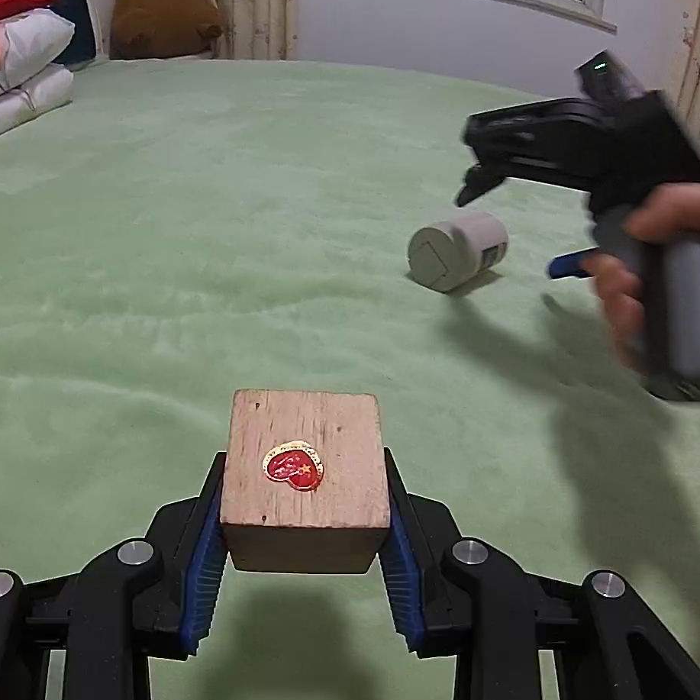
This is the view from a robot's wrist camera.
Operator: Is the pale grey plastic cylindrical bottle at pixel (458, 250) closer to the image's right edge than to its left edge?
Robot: yes
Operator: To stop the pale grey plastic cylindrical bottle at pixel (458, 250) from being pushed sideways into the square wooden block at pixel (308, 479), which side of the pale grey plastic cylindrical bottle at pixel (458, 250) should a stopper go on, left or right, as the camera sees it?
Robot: left
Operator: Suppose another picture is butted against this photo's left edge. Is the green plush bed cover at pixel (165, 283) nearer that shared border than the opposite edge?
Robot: yes
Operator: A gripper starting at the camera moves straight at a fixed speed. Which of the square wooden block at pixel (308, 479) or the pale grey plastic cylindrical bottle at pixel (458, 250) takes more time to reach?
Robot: the pale grey plastic cylindrical bottle
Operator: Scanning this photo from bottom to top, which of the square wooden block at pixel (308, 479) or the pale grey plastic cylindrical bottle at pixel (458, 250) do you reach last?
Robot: the pale grey plastic cylindrical bottle
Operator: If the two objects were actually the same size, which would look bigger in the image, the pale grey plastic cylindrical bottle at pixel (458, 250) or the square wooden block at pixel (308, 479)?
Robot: the square wooden block
